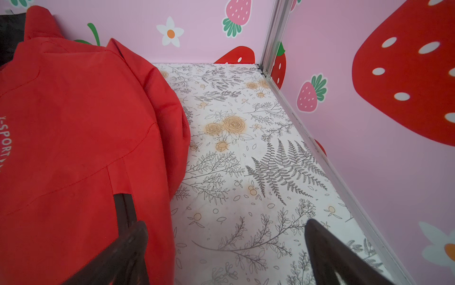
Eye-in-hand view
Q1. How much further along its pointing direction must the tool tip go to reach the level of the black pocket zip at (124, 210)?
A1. 0.05 meters

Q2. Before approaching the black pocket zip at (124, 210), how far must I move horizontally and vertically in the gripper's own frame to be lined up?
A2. 0.10 meters to the left, then 0.04 meters down

